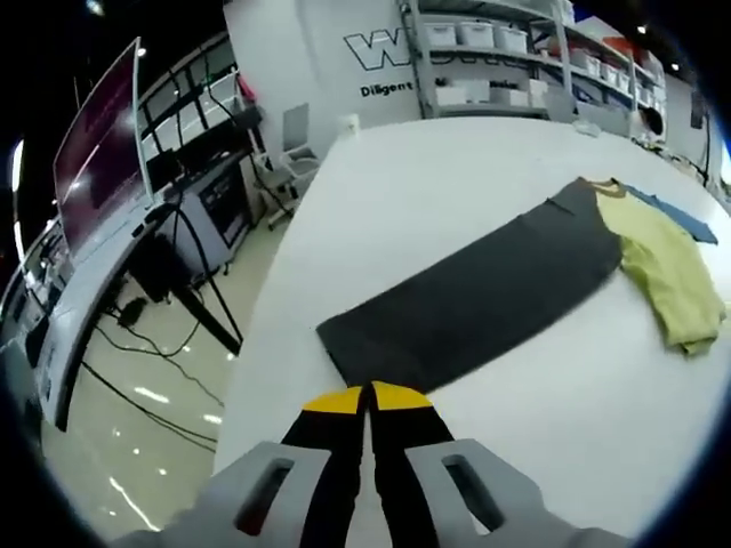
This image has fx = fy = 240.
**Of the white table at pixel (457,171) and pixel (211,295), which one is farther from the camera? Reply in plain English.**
Out of pixel (211,295) and the white table at pixel (457,171), the one further from the camera is pixel (211,295).

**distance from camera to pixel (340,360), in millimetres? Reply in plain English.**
The estimated depth of pixel (340,360) from the camera is 160 millimetres.

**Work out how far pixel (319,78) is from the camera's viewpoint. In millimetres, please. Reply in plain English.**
The camera is separated from pixel (319,78) by 1759 millimetres.

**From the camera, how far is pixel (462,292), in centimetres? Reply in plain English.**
The distance from the camera to pixel (462,292) is 18.4 centimetres.

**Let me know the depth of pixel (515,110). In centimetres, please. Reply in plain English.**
In this image, the depth of pixel (515,110) is roughly 153.2 centimetres.

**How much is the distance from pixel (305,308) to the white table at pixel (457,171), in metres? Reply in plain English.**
From pixel (305,308) to the white table at pixel (457,171) it is 0.327 metres.

